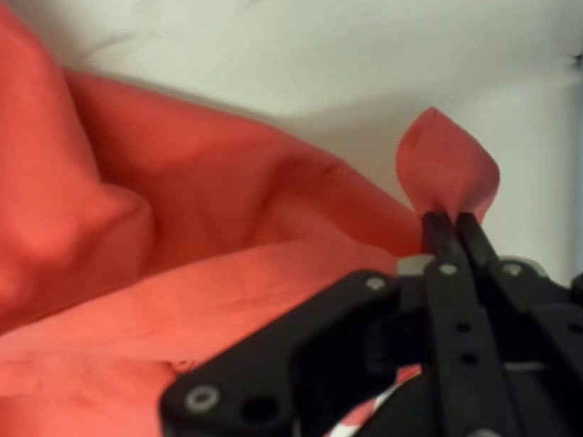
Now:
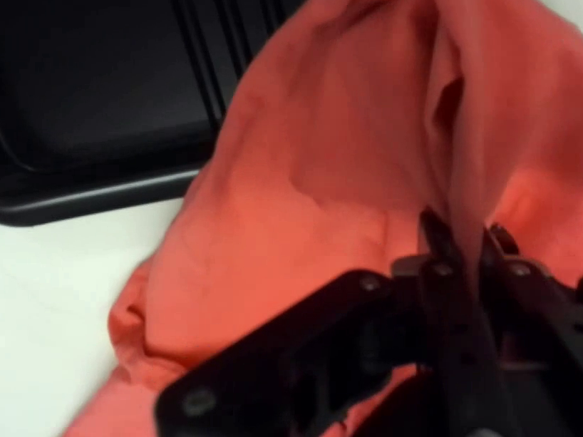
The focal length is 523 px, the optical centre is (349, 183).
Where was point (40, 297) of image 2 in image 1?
out of view
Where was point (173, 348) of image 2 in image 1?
out of view
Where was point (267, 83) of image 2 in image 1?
out of view
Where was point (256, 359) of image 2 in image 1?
on the gripper
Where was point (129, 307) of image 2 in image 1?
out of view
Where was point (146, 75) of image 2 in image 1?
out of view
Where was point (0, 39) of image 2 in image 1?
out of view
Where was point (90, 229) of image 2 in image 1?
out of view
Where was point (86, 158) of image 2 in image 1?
out of view
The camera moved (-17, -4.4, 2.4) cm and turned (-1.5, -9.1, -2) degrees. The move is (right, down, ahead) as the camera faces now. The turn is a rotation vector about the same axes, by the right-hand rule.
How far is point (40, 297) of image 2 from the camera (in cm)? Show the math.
Match in image 1: out of view, so can't triangulate
Estimated depth ≈ 27.3 cm
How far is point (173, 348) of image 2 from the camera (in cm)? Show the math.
Match in image 1: out of view, so can't triangulate
Estimated depth ≈ 25.8 cm
